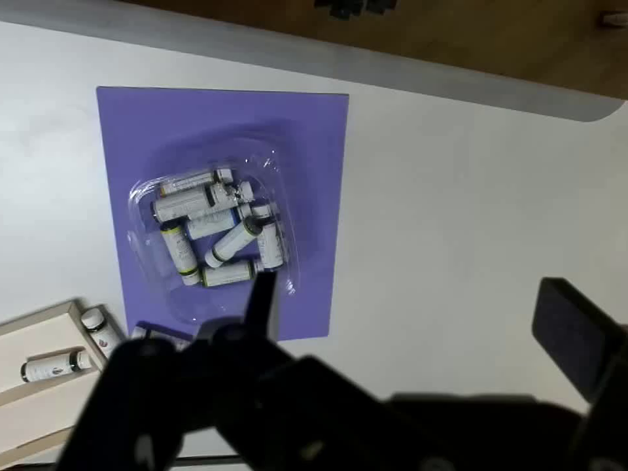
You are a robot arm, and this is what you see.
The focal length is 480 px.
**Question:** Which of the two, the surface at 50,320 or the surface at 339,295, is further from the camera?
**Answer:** The more distant is the surface at 339,295.

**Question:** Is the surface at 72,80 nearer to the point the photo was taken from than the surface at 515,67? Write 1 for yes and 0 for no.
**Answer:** 1

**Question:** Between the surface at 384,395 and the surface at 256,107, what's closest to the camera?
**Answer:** Looks like the surface at 256,107.

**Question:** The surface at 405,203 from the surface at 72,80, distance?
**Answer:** It's about 0.390 m.

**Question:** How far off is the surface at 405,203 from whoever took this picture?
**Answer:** I'd estimate 0.605 m.

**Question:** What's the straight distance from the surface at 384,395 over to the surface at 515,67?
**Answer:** 1.233 m

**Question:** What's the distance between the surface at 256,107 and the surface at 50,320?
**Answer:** That's roughly 0.336 m.

